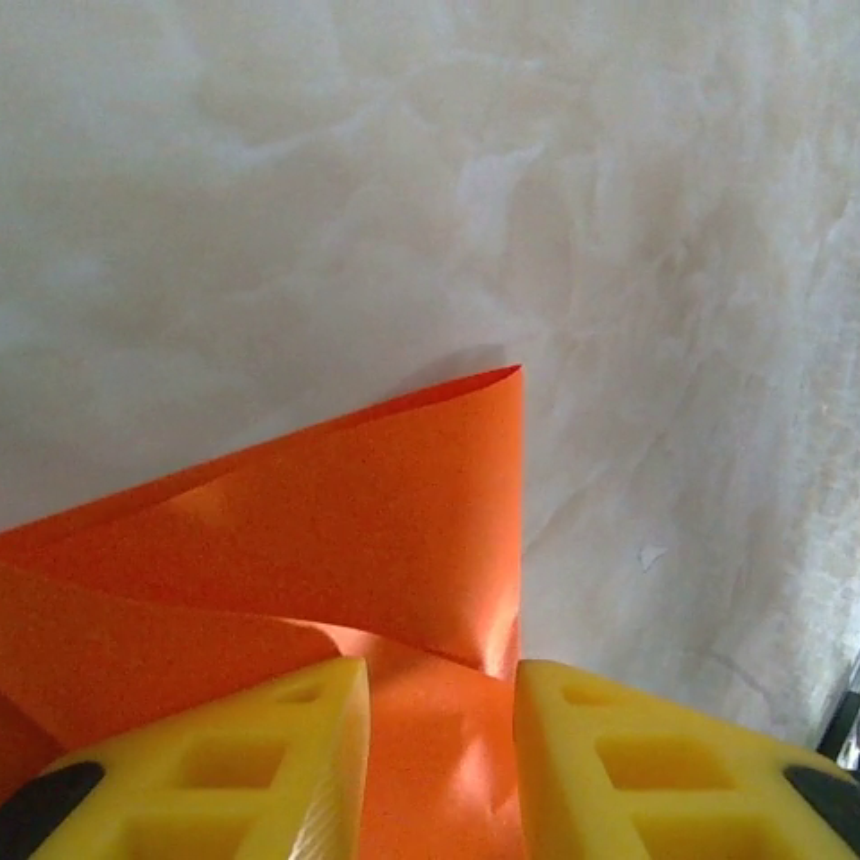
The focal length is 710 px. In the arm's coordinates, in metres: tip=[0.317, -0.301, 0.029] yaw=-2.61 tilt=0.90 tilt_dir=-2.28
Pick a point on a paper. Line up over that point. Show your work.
Paper: pixel (319, 520)
Going straight down, the gripper lands at: (397, 673)
Offset right in the picture ≈ -0.012 m
Offset up in the picture ≈ 0.025 m
Picture right, in the arm's axes = (cos(yaw), sin(yaw)) = (cos(-2.61), sin(-2.61)) = (-0.862, -0.507)
Picture up, in the arm's axes = (-sin(yaw), cos(yaw)) = (0.507, -0.862)
Move = offset right × picture right + offset up × picture up = -0.012 × (-0.862, -0.507) + 0.025 × (0.507, -0.862) = (0.023, -0.015) m
Target = tip + move = (0.317, -0.301) + (0.023, -0.015) = (0.340, -0.316) m
Distance to move = √(0.023² + (-0.015)²) = 0.027 m
Lined up before the move (within 0.02 m)? 0.027 ≥ 0.02, so no
